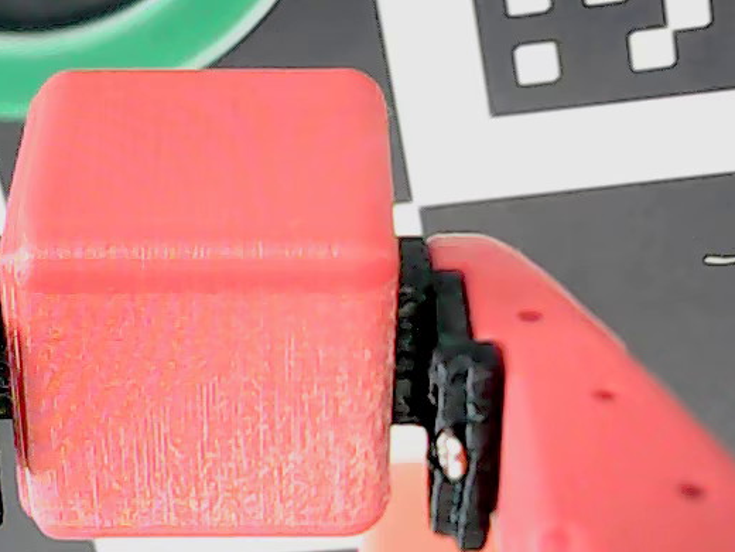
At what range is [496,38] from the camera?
15.0cm

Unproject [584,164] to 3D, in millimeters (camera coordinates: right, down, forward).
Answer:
(37, -19, 158)

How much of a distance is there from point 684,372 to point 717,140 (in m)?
0.046

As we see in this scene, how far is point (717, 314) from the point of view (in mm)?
168

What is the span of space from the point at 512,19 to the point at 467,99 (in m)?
0.015

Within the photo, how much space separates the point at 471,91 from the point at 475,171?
0.014 meters

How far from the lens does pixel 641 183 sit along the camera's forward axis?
158 mm

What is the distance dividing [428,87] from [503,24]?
0.053 ft

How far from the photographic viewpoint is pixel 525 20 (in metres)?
0.148

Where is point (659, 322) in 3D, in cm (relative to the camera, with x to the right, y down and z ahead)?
(5.4, 0.9, 16.9)

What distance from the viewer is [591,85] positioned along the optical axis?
5.98 inches

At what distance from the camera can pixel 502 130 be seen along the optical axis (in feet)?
0.513

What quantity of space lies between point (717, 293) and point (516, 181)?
0.043 metres

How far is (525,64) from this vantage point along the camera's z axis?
15.1 cm

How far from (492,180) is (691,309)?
0.148ft

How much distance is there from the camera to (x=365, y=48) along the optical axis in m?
0.152

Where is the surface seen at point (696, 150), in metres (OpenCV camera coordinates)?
(0.056, -0.021, 0.155)

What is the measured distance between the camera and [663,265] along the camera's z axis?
165 millimetres
